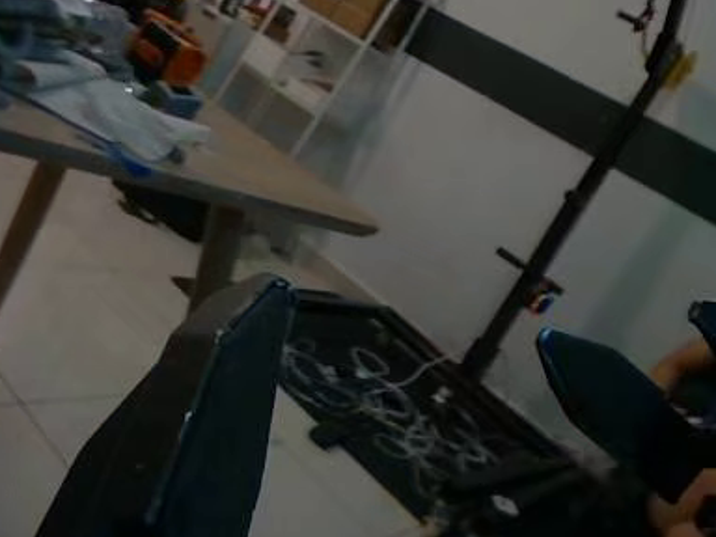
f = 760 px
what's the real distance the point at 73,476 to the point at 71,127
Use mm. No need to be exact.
688 millimeters
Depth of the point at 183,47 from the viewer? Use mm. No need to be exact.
1055 millimeters
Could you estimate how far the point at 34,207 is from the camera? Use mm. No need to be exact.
1312 millimeters
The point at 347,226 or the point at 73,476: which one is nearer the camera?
the point at 73,476
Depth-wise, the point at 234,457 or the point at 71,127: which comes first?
the point at 234,457
